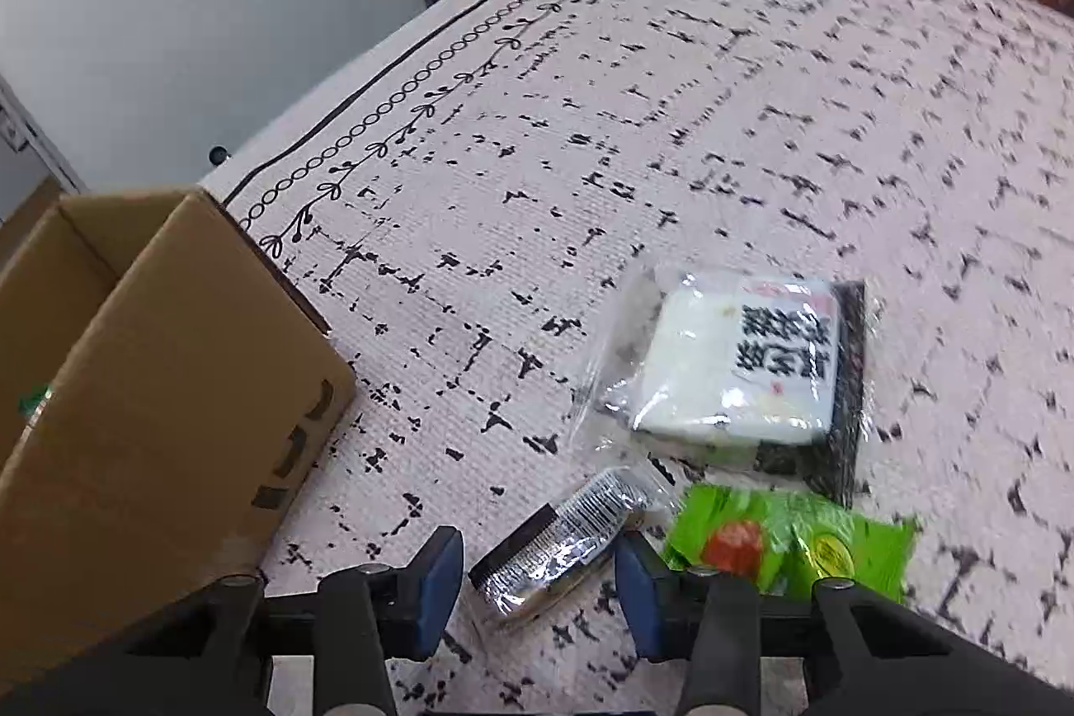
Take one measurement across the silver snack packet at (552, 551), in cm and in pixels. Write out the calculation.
Actual size ≈ 5.6 cm
Endpoints: (484, 600), (658, 477)
Size in the image = √((658 - 484)² + (600 - 477)²) = 213 px
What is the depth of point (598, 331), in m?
0.194
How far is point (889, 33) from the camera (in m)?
0.237
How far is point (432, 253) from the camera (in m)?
0.233
